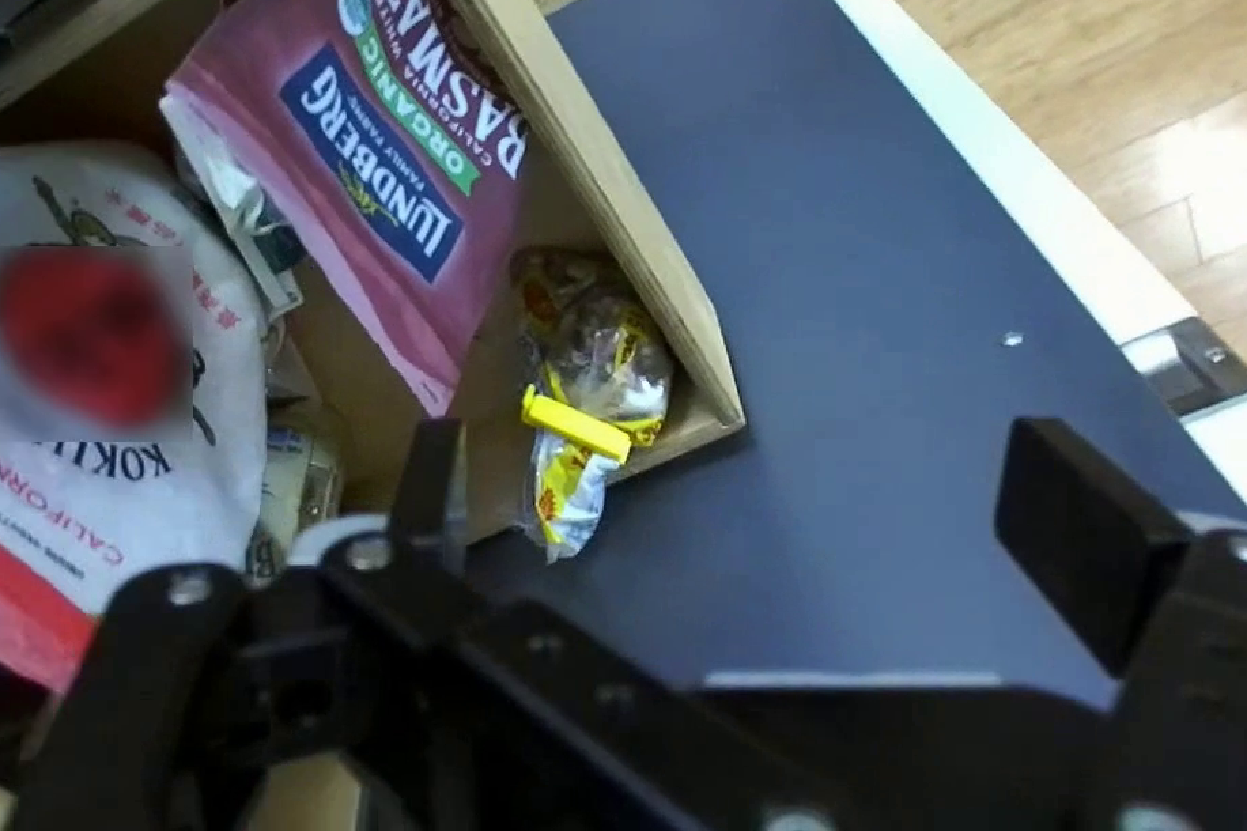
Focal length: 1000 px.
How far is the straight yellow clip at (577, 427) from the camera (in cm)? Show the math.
Real span ≈ 5.8 cm
Endpoints: (522, 400), (627, 452)
Span in the image = sqrt((627 - 522)^2 + (452 - 400)^2) = 117 px
Distance from the camera = focal length * real span / span in the image = 1000 * 5.8 / 117 = 49.6 cm
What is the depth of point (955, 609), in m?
0.42
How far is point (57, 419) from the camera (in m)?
0.33
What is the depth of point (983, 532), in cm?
43.3
